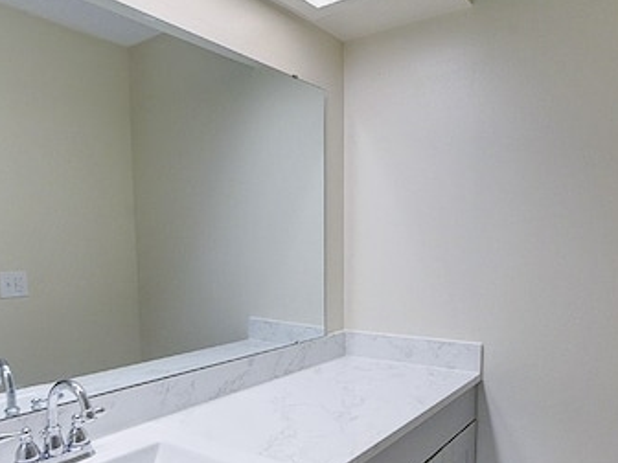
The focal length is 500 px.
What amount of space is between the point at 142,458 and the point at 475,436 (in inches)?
45.1

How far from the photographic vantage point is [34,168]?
1.22 meters

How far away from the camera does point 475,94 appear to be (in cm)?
173

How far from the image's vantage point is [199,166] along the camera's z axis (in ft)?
5.46

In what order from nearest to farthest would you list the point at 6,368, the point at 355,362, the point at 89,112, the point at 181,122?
the point at 6,368, the point at 89,112, the point at 181,122, the point at 355,362

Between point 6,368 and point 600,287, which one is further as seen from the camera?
point 600,287

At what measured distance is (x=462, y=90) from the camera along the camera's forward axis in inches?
68.9

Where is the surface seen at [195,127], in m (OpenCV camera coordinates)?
(-0.36, -0.32, 1.66)

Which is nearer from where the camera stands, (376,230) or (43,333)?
(43,333)

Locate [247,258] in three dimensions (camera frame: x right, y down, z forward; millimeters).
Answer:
(-218, 103, 1781)

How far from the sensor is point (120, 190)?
55.2 inches

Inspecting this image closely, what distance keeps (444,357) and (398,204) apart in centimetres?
59

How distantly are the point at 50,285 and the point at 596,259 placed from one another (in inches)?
59.8

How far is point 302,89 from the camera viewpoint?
190 centimetres

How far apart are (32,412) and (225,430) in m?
0.44

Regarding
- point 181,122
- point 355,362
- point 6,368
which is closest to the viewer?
point 6,368

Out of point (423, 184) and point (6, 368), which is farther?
point (423, 184)

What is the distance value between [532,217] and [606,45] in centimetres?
52

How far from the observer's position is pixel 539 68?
5.28 ft

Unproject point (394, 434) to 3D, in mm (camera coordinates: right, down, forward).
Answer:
(209, 498, 1162)

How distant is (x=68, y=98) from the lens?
1310 mm

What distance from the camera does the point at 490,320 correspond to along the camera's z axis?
1663 millimetres

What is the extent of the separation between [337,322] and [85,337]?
101 cm
